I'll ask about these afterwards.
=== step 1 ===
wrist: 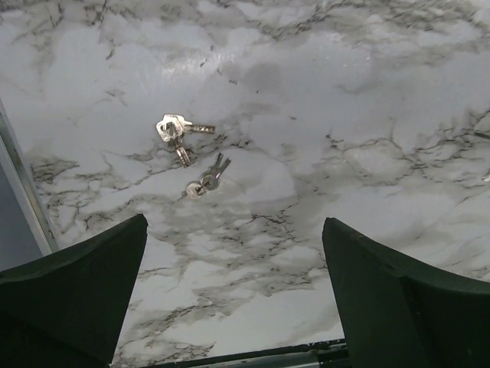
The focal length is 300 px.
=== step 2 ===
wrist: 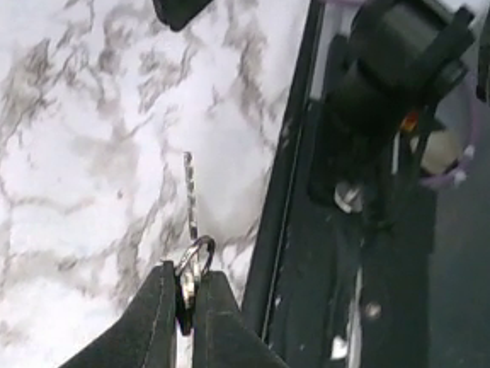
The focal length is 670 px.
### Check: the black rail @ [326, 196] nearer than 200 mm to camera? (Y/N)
N

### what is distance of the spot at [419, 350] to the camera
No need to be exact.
495 mm

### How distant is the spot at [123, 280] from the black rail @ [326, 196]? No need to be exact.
181 mm

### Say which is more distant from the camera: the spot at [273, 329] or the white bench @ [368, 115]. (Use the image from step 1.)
the spot at [273, 329]

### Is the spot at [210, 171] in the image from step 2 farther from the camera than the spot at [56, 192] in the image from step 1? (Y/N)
Y

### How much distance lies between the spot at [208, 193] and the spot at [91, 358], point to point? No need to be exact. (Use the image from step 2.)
421 mm

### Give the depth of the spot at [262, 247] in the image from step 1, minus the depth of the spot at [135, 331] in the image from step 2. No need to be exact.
174 mm

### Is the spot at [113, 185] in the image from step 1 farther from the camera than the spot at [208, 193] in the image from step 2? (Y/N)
N

